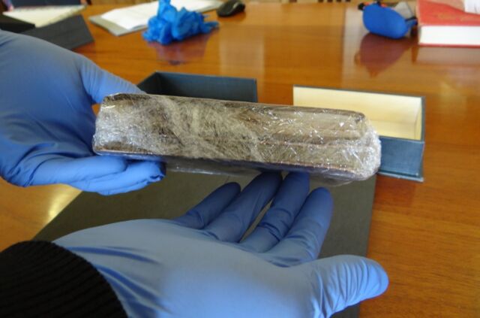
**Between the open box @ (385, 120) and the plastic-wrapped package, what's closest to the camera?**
the plastic-wrapped package

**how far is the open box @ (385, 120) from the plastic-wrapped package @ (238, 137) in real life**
0.184 metres

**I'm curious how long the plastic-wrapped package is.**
0.208 metres

